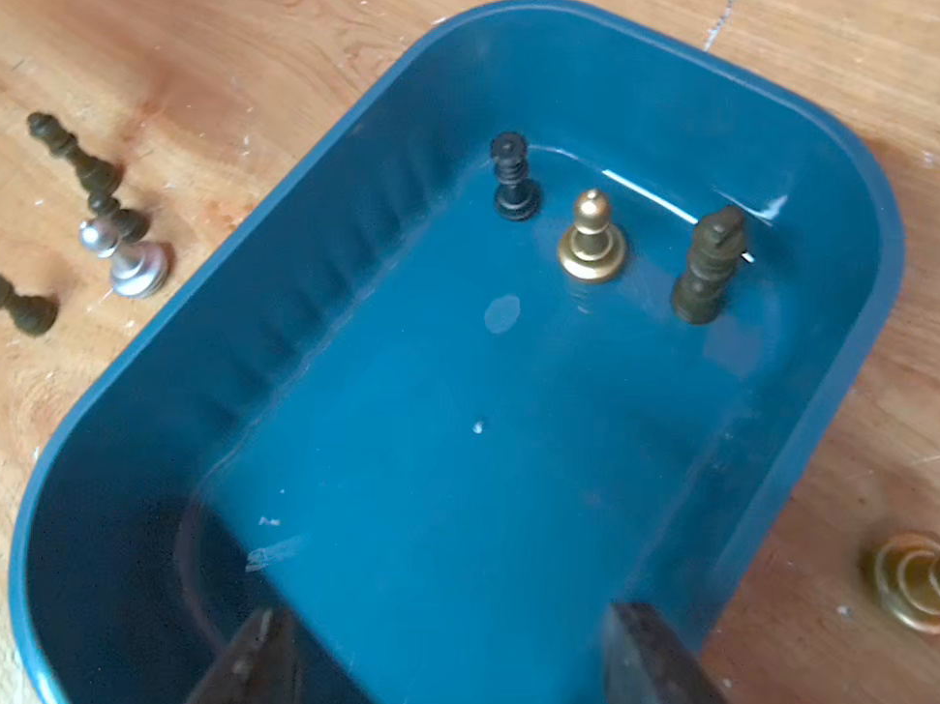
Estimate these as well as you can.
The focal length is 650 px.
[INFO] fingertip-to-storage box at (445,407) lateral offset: Left by 0.3 cm.
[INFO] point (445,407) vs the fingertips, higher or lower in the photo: Higher.
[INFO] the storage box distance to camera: 23.9 cm.
